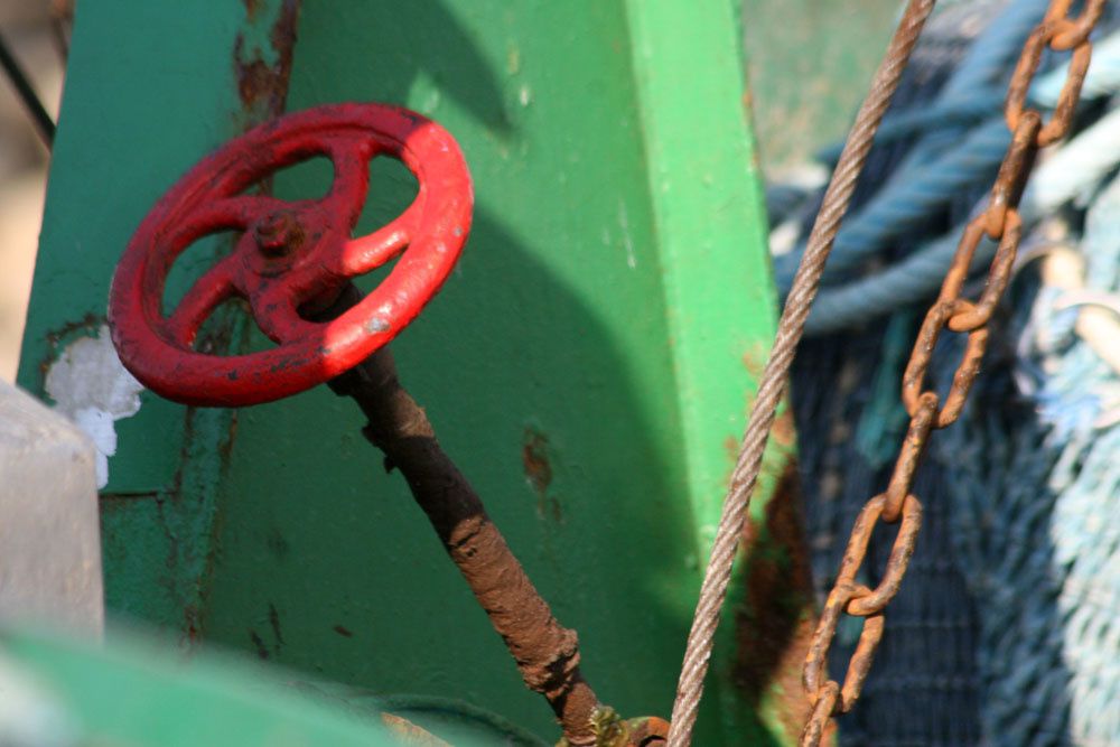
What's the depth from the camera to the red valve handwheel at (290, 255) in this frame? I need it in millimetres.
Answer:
Looks like 811 mm.
